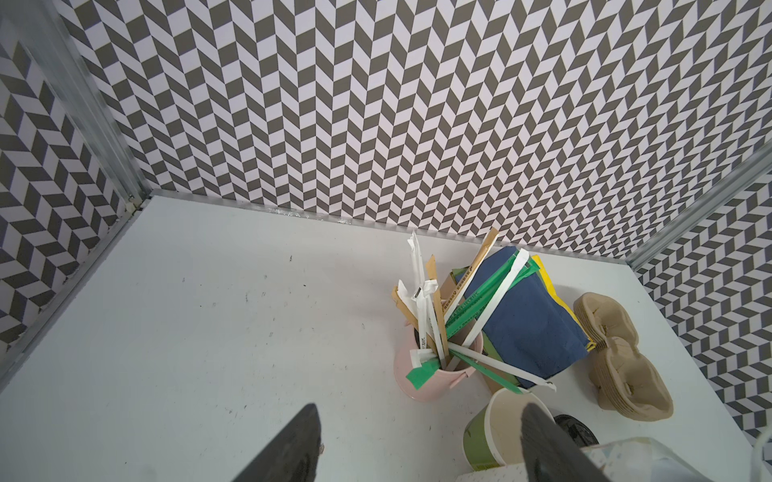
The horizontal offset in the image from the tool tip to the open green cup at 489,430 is 9.1 cm to the right.
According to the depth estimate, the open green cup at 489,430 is 31.2 cm from the camera.
